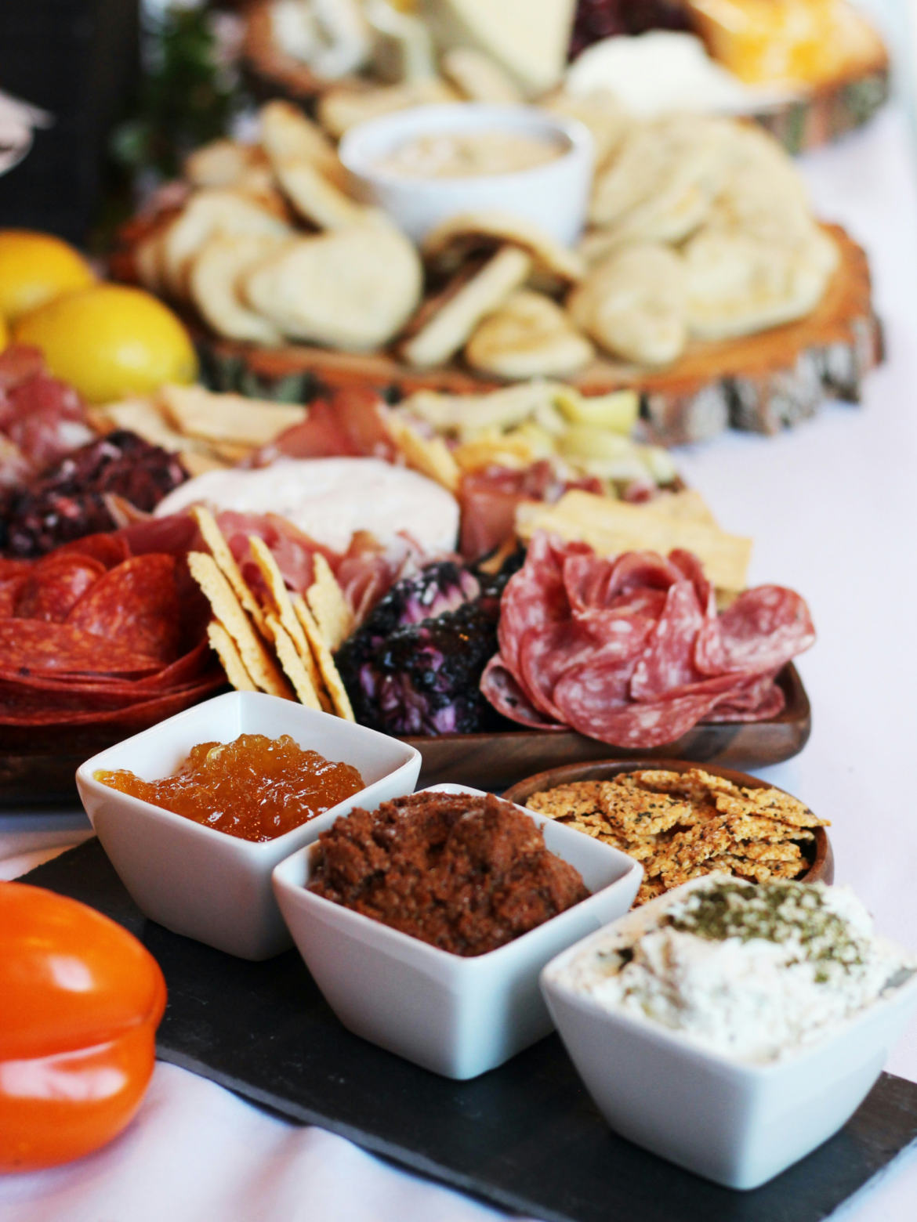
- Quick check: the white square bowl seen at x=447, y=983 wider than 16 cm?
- no
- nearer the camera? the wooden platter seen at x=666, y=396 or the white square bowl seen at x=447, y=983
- Should be the white square bowl.
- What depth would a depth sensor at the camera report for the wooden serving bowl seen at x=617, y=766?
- Roughly 60.4 cm from the viewpoint.
